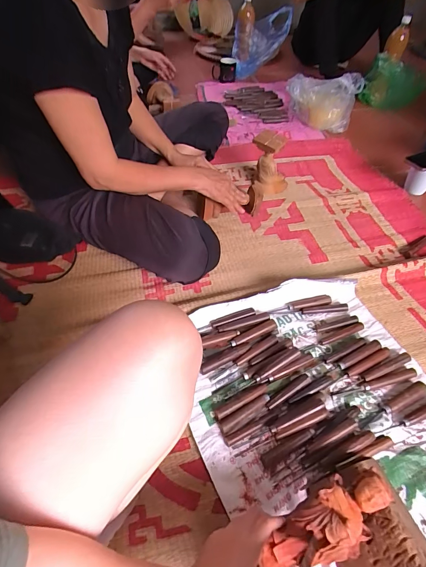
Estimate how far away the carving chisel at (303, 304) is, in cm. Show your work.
Edge pixels: (268, 312), (331, 298)
Actual span ≈ 15.3 cm
Span in the image = √((331 - 268)² + (312 - 298)²) = 65 px
Focal length ≈ 320 px
Depth = focal length · actual span / span in the image = 320 · 15.3 / 65 = 75.3 cm
